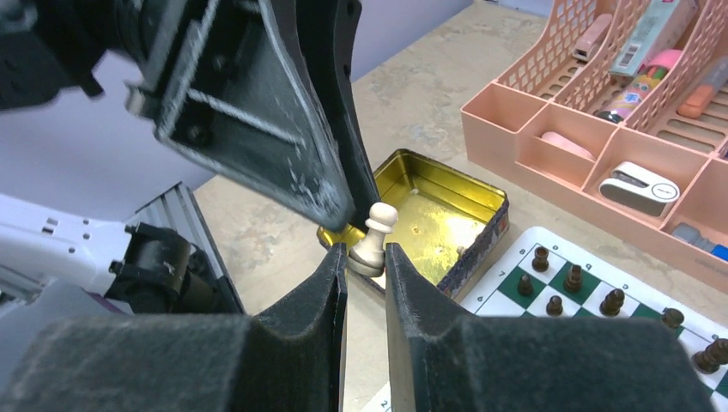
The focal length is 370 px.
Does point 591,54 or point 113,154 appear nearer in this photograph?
point 591,54

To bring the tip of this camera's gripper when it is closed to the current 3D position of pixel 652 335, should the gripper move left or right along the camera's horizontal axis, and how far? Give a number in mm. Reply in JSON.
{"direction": "right", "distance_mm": 27}

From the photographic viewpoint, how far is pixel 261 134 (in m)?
0.147

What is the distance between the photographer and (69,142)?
22.04 inches

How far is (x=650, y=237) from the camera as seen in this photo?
361 mm

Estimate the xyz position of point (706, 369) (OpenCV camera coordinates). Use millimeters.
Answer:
(277, 130, 305)

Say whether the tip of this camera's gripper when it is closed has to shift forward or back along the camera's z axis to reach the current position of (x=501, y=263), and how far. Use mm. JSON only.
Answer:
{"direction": "forward", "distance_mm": 269}

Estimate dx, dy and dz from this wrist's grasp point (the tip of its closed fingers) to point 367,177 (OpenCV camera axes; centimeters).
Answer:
(0.0, -3.0, 1.0)

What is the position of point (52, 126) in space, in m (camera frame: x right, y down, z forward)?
(-0.464, -0.125, 0.537)

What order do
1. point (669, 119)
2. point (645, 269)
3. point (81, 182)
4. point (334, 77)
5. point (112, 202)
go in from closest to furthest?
point (334, 77) → point (645, 269) → point (669, 119) → point (81, 182) → point (112, 202)

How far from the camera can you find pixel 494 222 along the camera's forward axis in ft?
1.310

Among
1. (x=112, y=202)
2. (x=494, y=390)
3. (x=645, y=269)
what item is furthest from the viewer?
(x=112, y=202)

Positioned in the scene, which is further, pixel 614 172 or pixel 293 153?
pixel 614 172

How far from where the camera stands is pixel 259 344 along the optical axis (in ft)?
0.126

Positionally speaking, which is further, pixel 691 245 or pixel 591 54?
pixel 591 54

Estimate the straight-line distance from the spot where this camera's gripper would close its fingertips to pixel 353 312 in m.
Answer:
0.309

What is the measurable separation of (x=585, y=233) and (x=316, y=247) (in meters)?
0.332

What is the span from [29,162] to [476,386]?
734 millimetres

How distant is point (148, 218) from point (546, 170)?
2.124 ft

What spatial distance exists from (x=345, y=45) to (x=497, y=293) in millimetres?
314

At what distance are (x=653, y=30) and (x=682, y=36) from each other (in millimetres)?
57

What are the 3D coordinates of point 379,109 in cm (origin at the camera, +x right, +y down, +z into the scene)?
(1.6, -18.1, 65.7)

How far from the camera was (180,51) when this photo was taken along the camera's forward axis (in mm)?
148

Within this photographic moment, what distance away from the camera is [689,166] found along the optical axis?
0.345 m

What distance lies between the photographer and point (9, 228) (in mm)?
325

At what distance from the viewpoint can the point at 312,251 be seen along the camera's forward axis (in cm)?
51.4

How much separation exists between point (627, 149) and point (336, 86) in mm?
357
